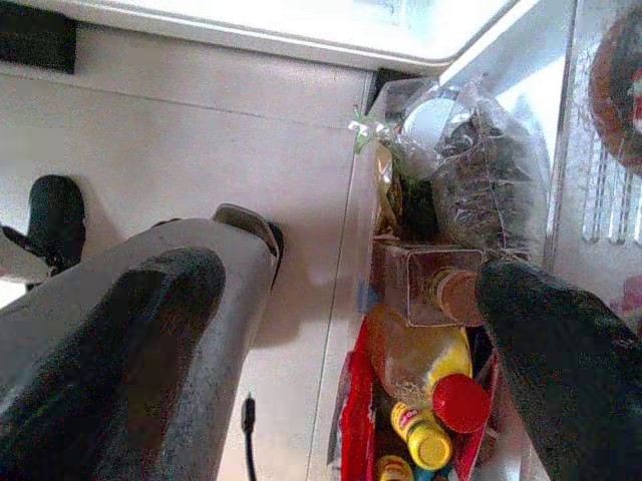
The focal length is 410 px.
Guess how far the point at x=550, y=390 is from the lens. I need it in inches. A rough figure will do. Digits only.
3
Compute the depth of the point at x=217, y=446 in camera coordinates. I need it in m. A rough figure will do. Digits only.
0.11
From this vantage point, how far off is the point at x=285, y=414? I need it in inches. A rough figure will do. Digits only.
27
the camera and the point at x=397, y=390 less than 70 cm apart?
yes
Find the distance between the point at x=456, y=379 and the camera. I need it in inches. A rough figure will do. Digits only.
12
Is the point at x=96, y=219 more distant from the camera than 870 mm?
no
